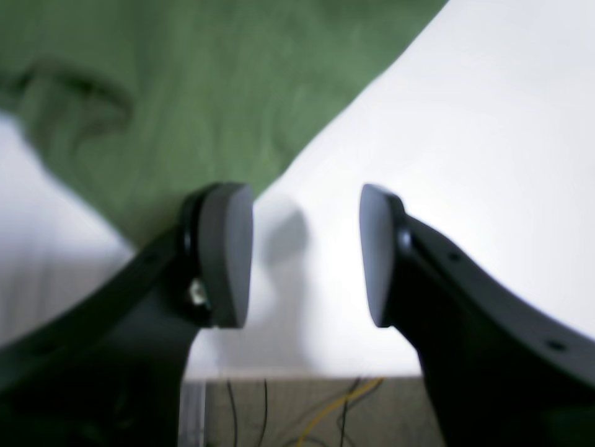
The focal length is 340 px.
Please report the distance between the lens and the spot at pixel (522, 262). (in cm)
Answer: 15.9
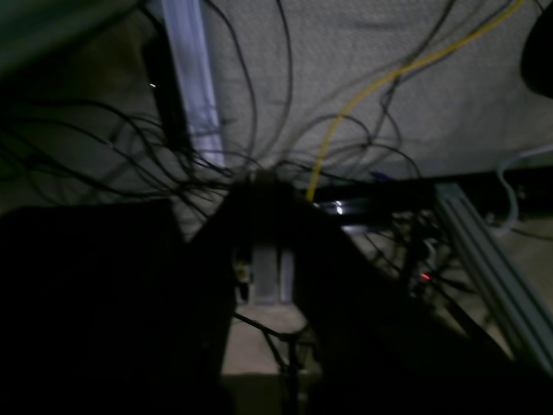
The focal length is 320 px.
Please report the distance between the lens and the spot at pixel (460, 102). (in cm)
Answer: 62.1
